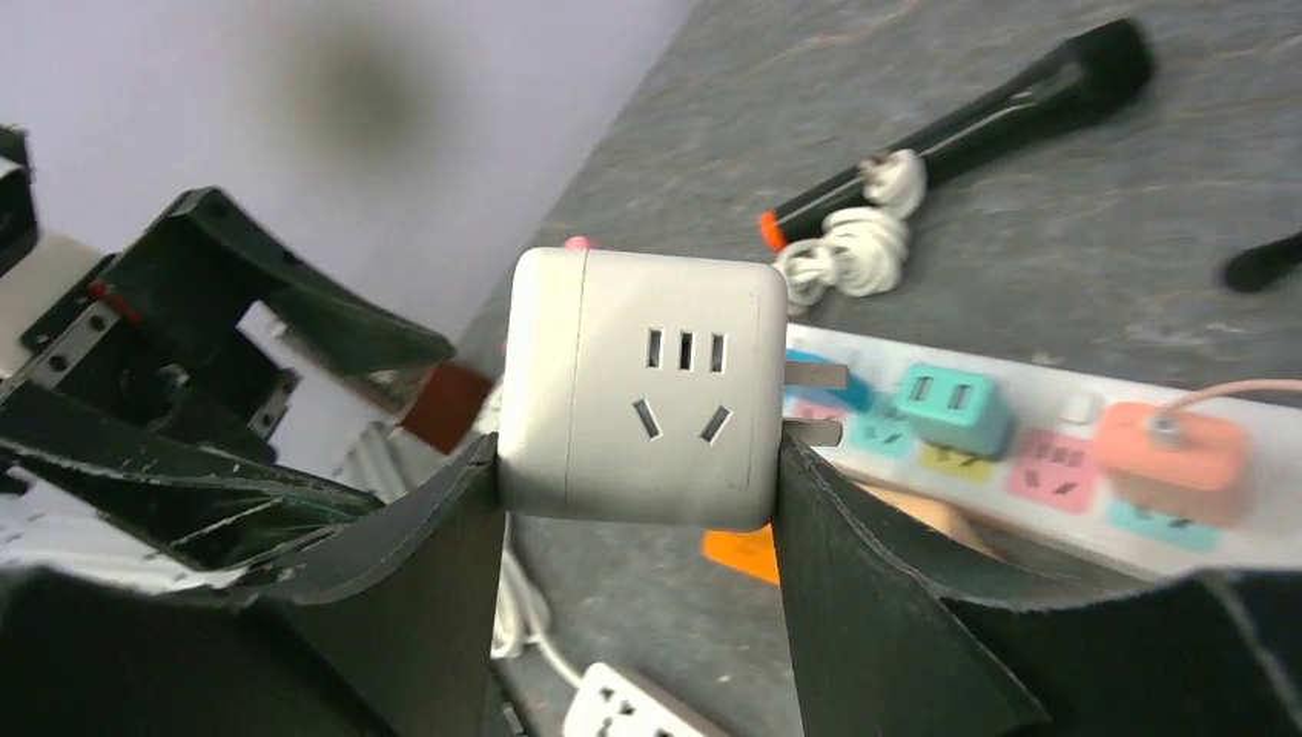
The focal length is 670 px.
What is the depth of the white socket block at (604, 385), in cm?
13.5
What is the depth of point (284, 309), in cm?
29.8
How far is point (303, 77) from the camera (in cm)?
67.2
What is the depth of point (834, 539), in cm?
9.2
